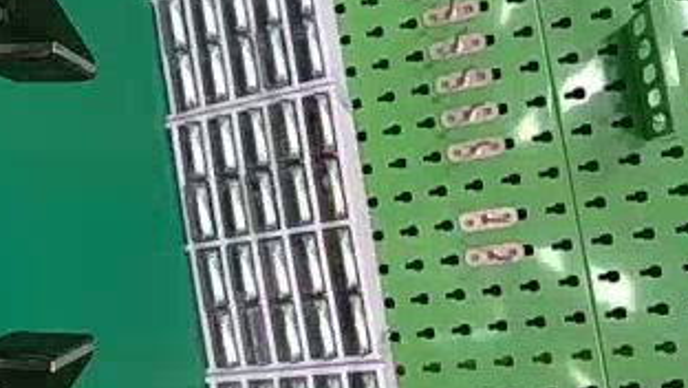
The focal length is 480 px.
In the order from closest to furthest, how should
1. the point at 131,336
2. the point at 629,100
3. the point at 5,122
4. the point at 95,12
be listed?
the point at 5,122
the point at 131,336
the point at 95,12
the point at 629,100

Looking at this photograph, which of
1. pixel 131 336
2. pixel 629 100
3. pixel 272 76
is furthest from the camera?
pixel 629 100

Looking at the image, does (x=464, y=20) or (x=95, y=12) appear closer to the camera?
(x=95, y=12)

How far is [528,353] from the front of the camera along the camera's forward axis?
0.67m

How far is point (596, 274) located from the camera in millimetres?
664

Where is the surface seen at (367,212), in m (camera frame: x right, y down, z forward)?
(0.032, 0.027, 0.694)

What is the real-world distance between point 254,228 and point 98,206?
0.19 m

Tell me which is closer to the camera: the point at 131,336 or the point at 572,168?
the point at 131,336

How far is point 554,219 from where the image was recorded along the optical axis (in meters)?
0.68

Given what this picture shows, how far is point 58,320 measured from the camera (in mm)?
373

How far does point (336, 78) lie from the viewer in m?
0.60

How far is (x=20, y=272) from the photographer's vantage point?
0.34m

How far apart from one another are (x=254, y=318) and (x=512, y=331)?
14.16 inches

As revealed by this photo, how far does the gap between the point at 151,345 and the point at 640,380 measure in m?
0.62

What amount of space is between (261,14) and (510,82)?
35.6 cm

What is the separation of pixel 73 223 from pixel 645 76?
678mm

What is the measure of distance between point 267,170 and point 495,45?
372 mm

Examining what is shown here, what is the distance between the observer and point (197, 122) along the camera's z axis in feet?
1.98

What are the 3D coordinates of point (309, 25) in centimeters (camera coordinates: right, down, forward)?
(-4.3, -20.4, 58.0)

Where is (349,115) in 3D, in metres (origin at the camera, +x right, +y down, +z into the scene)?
(0.006, -0.112, 0.690)

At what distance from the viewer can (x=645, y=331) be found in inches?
25.70

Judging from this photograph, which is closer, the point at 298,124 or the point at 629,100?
the point at 298,124

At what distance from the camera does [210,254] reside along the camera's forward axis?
1.952 ft
